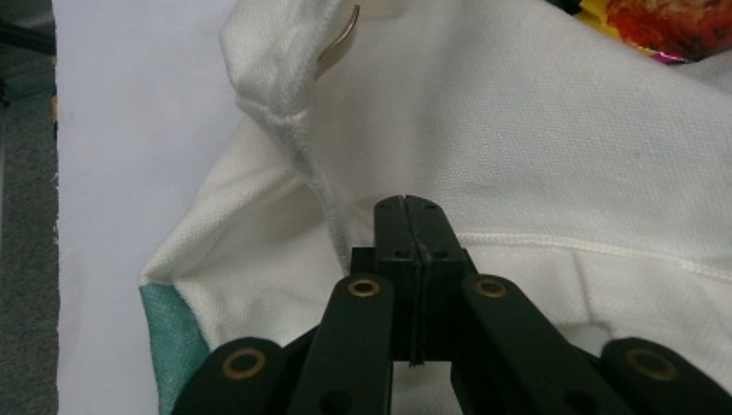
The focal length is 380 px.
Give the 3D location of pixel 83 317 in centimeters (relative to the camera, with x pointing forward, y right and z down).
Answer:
(12.4, -9.4, 3.6)

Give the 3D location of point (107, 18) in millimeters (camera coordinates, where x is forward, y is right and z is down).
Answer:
(187, -130, -95)

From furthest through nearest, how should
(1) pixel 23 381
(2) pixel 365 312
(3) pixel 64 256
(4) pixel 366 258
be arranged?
(1) pixel 23 381 → (3) pixel 64 256 → (4) pixel 366 258 → (2) pixel 365 312

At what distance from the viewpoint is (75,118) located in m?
0.16

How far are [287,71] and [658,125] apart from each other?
0.10 m

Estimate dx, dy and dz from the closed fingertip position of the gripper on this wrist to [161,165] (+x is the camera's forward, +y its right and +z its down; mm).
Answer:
(33, -90, -24)

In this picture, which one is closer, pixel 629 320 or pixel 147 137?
pixel 629 320

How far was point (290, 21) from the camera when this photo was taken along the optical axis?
0.09 meters

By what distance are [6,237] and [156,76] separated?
101.9 centimetres

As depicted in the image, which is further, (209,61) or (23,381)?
(23,381)

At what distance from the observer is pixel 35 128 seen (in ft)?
3.20

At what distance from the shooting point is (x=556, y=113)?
0.355 ft

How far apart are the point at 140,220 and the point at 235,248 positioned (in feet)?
0.19

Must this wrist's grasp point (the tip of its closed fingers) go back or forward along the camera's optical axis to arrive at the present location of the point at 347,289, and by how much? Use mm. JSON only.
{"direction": "back", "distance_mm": 42}

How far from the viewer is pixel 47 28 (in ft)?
3.71

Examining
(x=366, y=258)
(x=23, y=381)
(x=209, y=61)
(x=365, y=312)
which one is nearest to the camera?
(x=365, y=312)

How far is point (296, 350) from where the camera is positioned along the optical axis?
0.07m

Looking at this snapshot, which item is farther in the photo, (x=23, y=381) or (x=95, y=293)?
(x=23, y=381)

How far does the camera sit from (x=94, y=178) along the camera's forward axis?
0.15 m

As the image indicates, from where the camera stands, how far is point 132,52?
0.17m

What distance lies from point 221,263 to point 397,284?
0.168 ft

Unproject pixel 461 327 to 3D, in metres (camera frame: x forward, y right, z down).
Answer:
(0.073, 0.019, 0.023)

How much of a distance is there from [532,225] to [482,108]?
3.8 centimetres

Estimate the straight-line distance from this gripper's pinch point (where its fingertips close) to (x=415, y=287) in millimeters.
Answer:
36

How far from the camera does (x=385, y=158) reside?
114 mm

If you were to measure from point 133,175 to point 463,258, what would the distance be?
132 mm

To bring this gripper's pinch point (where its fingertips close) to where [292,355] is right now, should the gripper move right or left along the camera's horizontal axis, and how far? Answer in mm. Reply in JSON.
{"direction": "left", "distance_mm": 22}
